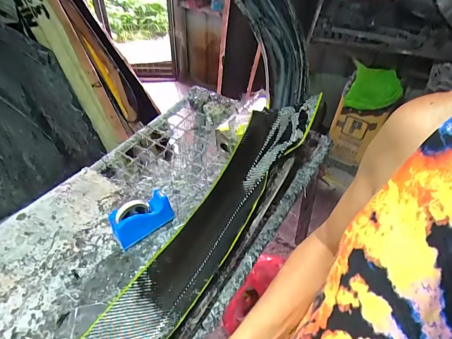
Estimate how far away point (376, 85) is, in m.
1.651
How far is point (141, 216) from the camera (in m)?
0.758
